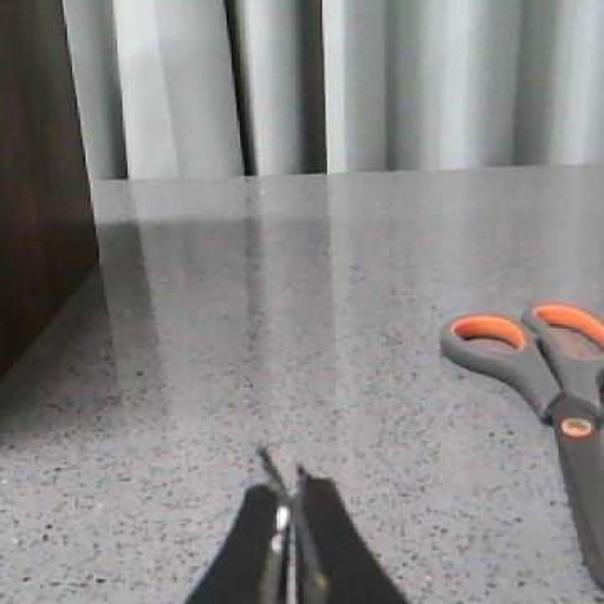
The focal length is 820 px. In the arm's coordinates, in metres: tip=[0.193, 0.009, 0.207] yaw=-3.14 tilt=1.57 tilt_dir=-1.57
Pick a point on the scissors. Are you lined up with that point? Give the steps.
Scissors: pixel (562, 411)
Going straight down, the gripper lands: below the picture
Gap right in the picture: about 0.100 m
Gap up in the picture: about 0.183 m
Picture right, in the arm's axes = (cos(yaw), sin(yaw)) = (cos(-3.14), sin(-3.14)) = (-1.000, -0.002)
Picture up, in the arm's axes = (-sin(yaw), cos(yaw)) = (0.002, -1.000)
Move = gap right * picture right + gap up * picture up = 0.100 * (-1.000, -0.002) + 0.183 * (0.002, -1.000) = (-0.100, -0.183) m
Goal = tip + move = (0.193, 0.009) + (-0.100, -0.183) = (0.093, -0.174) m
Length of the move = sqrt((-0.100)^2 + (-0.183)^2) = 0.209 m
Lined up (within 0.02 m)? 0.209 >= 0.02, so no
